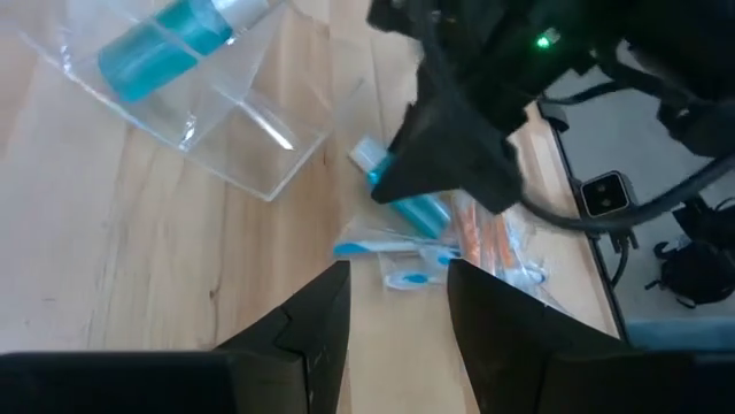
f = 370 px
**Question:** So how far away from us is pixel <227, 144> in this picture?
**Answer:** 23.5 cm.

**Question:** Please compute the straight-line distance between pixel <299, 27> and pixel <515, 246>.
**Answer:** 26.6 cm.

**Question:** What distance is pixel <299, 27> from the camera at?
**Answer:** 30.9 cm.

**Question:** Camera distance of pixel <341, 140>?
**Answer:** 28.5 cm.

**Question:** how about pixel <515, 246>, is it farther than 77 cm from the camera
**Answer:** No.

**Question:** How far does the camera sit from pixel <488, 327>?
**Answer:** 7.8 cm.

